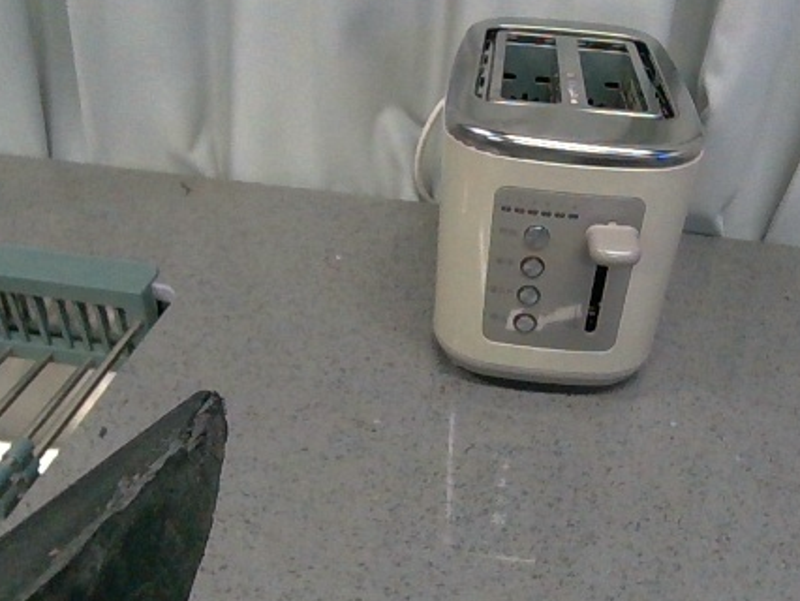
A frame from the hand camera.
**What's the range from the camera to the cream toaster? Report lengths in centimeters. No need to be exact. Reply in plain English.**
The estimated depth of the cream toaster from the camera is 40 centimeters.

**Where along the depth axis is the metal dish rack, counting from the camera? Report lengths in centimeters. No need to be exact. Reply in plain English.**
The depth at the metal dish rack is 60 centimeters.

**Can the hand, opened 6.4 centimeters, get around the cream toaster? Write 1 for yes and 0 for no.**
0

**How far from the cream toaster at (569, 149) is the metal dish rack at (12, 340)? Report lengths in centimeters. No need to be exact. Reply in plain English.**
Going straight from the metal dish rack at (12, 340) to the cream toaster at (569, 149) covers 48 centimeters.

